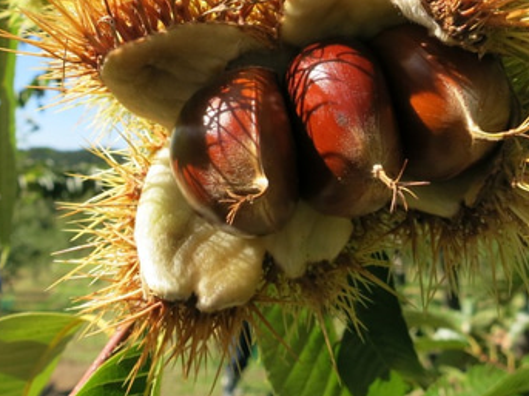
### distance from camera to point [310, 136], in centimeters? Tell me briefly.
Relative to the camera, point [310, 136] sits at a depth of 14.3 cm.

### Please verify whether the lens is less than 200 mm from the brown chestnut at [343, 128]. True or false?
True.

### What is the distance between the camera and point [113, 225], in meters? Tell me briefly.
The camera sees point [113, 225] at a depth of 0.163 m.

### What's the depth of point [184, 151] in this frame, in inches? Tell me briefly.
From the lens, point [184, 151] is about 5.7 in away.

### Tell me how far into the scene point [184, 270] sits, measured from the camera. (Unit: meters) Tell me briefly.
In this image, the depth of point [184, 270] is roughly 0.148 m.

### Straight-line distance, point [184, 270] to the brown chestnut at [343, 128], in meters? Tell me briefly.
The vector from point [184, 270] to the brown chestnut at [343, 128] has a length of 0.037 m.

